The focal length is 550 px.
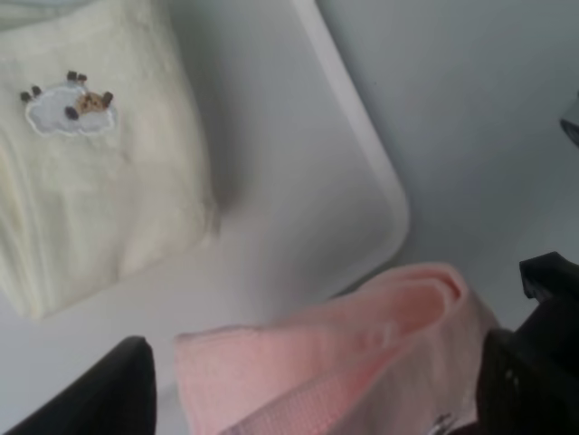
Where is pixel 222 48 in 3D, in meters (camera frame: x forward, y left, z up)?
(0.341, 0.041, 0.103)

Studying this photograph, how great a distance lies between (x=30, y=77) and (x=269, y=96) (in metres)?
0.137

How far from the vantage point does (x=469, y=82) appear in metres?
0.404

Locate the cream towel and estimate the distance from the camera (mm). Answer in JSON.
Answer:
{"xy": [90, 153], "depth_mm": 276}

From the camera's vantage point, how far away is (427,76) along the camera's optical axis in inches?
15.45

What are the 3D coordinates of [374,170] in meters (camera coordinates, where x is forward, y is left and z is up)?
(0.368, -0.058, 0.030)

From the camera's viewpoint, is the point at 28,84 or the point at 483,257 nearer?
the point at 28,84

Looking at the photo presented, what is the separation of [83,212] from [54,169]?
0.98 inches

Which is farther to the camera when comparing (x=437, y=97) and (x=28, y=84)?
(x=437, y=97)

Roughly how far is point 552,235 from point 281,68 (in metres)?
0.238

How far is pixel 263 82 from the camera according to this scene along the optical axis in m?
0.348

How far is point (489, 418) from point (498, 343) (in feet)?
0.048

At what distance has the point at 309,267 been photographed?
13.61 inches

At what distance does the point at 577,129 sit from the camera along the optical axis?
1.413ft

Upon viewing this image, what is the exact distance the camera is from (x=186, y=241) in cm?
28.4

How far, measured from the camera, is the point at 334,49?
36.7 cm

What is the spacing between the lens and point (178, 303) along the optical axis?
0.317 meters

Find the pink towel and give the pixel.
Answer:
[363, 344]
